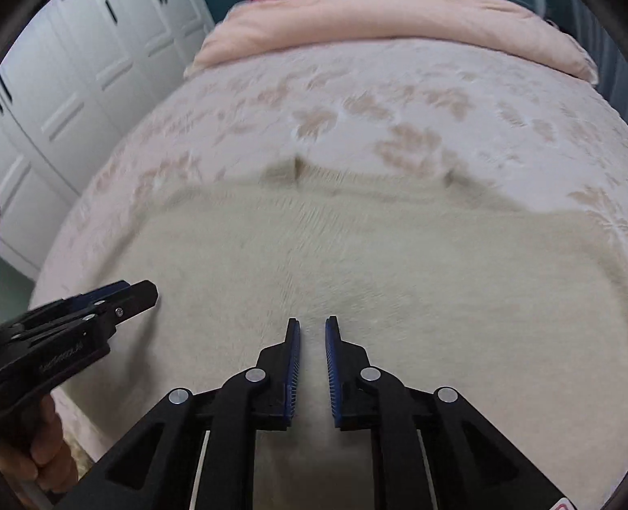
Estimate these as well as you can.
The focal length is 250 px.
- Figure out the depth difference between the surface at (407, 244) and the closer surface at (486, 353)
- 4.8 cm
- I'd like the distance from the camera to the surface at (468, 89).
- 29.4 cm
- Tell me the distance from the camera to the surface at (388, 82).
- 33.0 cm
